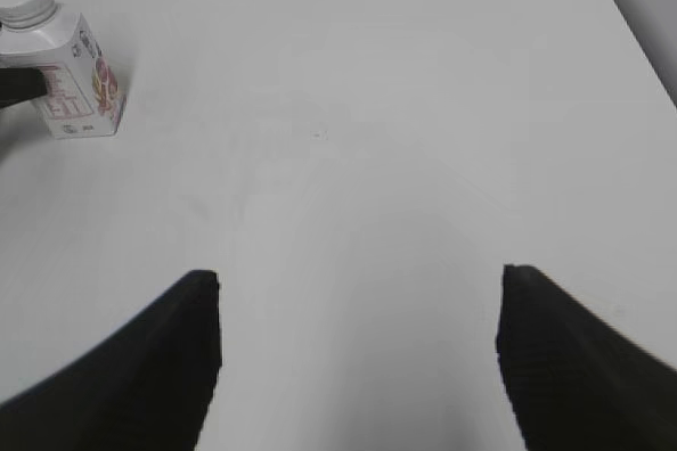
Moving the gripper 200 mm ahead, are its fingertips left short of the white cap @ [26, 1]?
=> Yes
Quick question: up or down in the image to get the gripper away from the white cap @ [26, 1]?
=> Down
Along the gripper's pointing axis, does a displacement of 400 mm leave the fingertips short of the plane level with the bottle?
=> No
